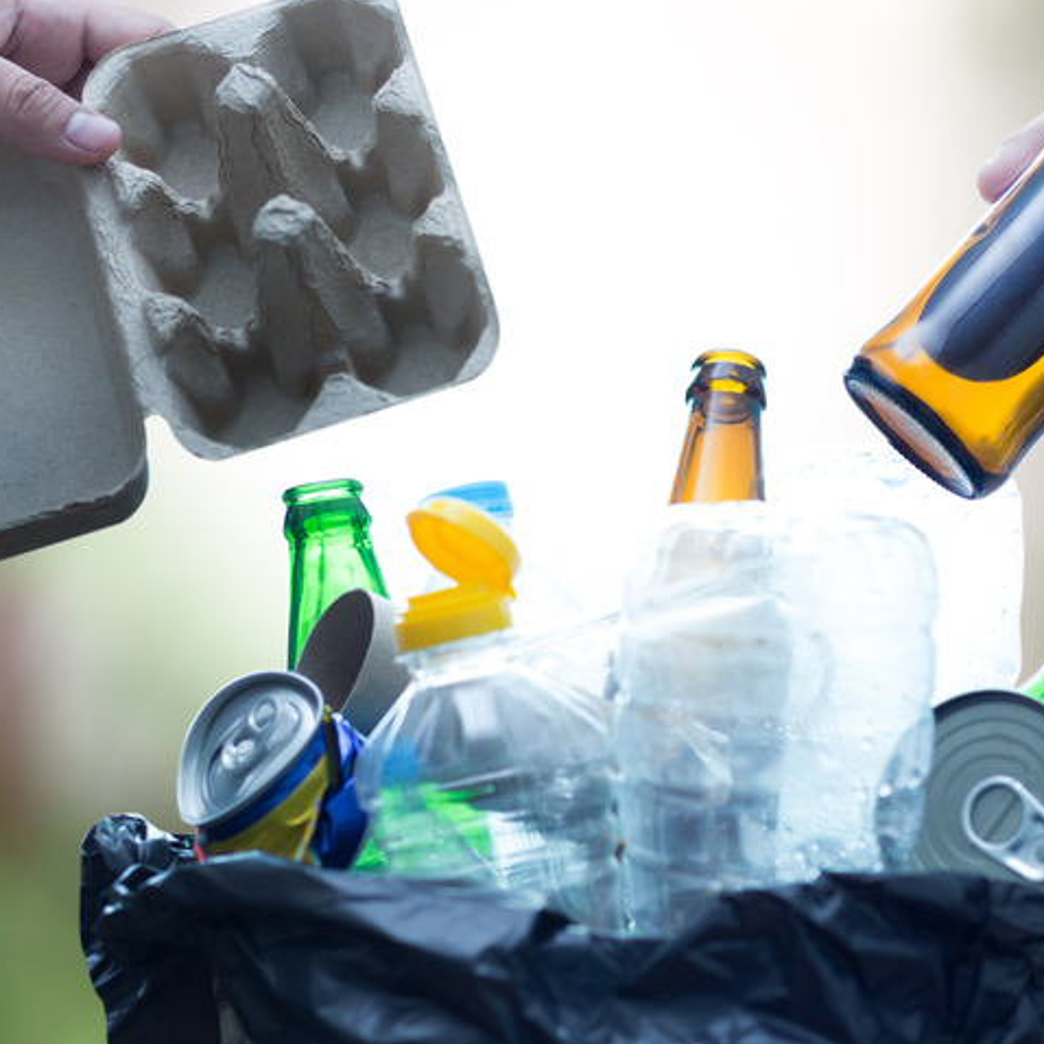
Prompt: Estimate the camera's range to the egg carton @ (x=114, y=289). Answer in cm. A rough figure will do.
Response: The camera is 69 centimetres from the egg carton @ (x=114, y=289).

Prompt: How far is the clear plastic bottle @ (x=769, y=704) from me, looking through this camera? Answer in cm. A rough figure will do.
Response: The clear plastic bottle @ (x=769, y=704) sits about 61 centimetres away.

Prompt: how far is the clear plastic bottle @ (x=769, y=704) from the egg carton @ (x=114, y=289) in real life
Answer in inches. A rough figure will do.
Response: Approximately 10 inches.

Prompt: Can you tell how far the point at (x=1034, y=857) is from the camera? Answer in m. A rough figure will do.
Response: The camera is 0.59 metres from the point at (x=1034, y=857).

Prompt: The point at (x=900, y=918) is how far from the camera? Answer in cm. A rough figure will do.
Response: It's roughly 56 centimetres from the lens.

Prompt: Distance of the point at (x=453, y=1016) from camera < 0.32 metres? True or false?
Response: False

